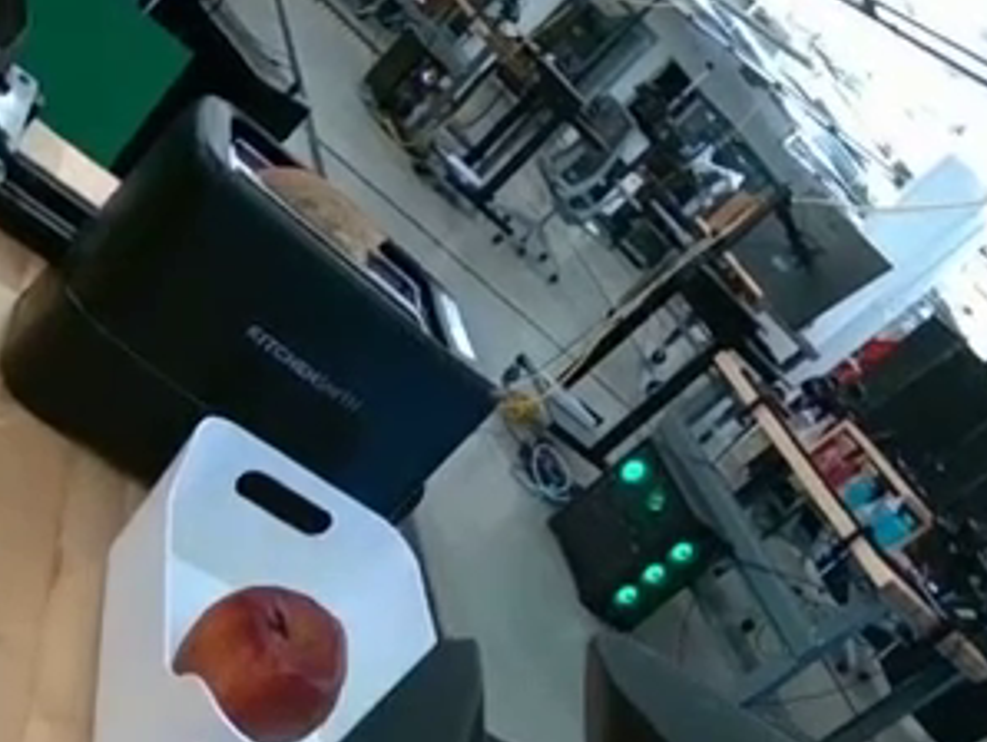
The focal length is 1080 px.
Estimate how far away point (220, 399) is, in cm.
55.6
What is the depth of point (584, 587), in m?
3.309
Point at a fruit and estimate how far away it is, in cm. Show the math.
Position in the image: (263, 650)
Endpoints: (213, 606), (329, 711)
Apparent size = sqrt((329 - 213)**2 + (711 - 606)**2) = 156 px
Real size ~ 6.4 cm
Depth = focal length * real size / apparent size = 1080 * 6.4 / 156 = 44.3 cm
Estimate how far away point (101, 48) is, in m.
1.577
